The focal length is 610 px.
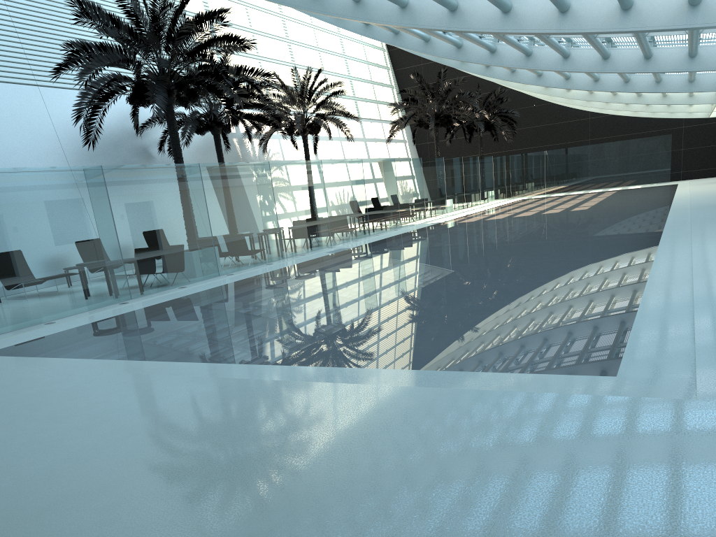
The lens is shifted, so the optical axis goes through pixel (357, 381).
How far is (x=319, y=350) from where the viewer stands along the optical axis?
6864 mm

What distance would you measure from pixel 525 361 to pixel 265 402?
93.7 inches

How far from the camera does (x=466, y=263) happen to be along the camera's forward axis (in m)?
12.5

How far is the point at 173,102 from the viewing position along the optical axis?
1477 centimetres

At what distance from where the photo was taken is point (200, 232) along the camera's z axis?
1437 cm

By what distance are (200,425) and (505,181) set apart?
123 ft

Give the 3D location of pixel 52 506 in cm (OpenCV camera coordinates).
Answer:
(-186, 76, 371)

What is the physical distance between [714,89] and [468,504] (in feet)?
70.8

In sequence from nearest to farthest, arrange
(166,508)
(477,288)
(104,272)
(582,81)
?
(166,508)
(477,288)
(104,272)
(582,81)

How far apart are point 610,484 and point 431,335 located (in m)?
3.90

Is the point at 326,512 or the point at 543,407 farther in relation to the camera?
the point at 543,407

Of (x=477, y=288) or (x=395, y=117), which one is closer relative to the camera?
(x=477, y=288)

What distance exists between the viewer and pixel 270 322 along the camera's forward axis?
877 cm

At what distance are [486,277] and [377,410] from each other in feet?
21.0

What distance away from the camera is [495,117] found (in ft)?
116

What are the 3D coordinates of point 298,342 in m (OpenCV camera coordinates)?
(-0.72, -0.47, 7.35)

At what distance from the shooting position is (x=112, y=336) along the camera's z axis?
9141 millimetres

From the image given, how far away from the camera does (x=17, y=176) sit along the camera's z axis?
10.4 m

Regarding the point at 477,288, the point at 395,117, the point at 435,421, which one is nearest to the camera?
the point at 435,421

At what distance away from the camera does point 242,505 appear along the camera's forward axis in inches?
136

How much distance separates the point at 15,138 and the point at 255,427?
1720 centimetres

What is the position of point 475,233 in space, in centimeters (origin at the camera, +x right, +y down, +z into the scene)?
(363, -461, 1891)

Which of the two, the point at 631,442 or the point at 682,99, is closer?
the point at 631,442
